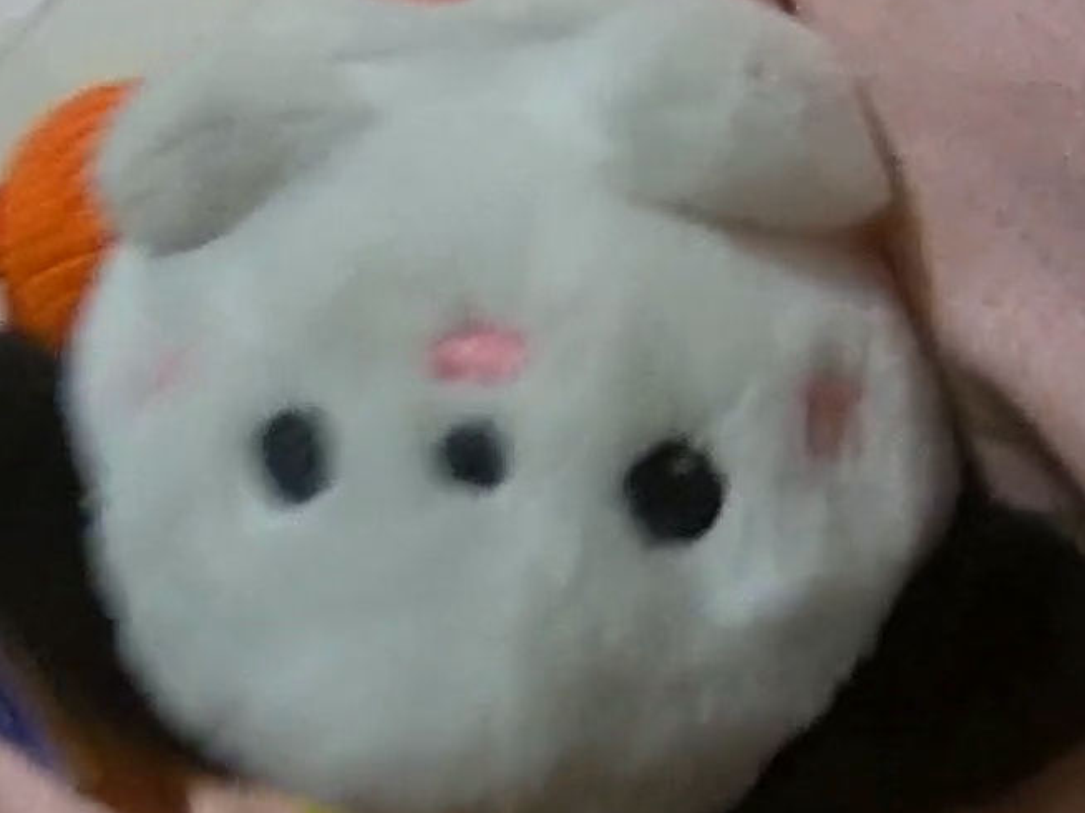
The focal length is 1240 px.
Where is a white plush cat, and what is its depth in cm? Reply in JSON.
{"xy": [513, 430], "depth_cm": 8.4}
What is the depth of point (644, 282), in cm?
8.4
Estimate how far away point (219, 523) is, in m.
0.09
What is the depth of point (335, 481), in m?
0.09
